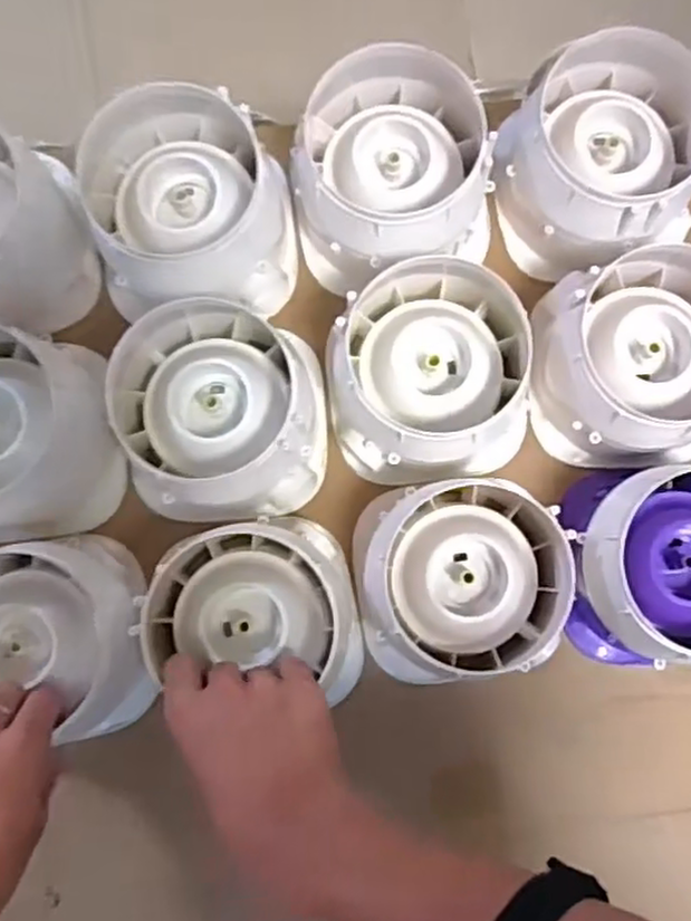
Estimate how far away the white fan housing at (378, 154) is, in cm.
54.8
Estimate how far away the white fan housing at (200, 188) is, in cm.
54.9
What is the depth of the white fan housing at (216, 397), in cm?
53.7
